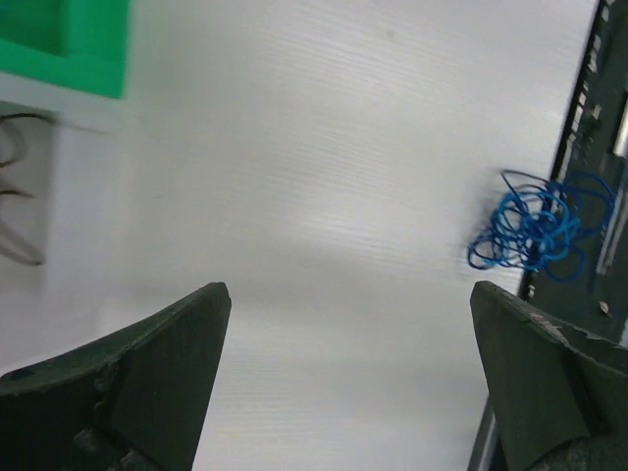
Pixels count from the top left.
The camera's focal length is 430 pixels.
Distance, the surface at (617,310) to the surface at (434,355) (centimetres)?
18.0 cm
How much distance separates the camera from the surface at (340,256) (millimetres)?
284 mm
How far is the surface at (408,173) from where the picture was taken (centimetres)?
28.3 cm
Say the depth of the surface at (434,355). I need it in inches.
12.5 in
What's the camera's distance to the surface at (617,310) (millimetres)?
348 mm
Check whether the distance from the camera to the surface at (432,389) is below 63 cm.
yep
